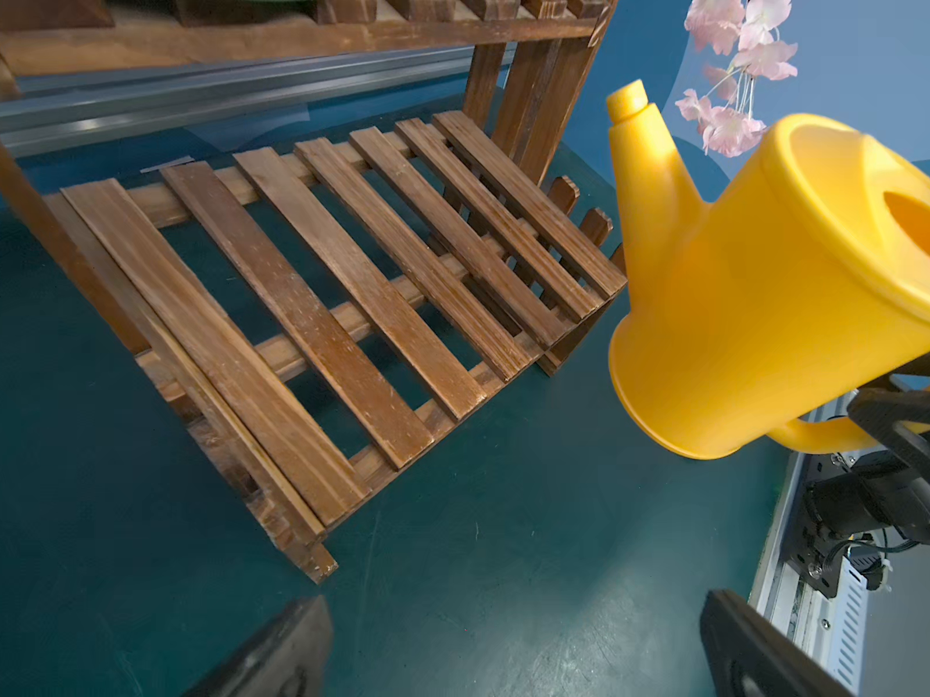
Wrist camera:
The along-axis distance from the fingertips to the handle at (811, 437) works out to 0.105 m.
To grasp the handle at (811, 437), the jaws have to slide right.
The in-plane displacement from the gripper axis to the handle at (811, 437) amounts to 0.155 m to the right and 0.035 m down.
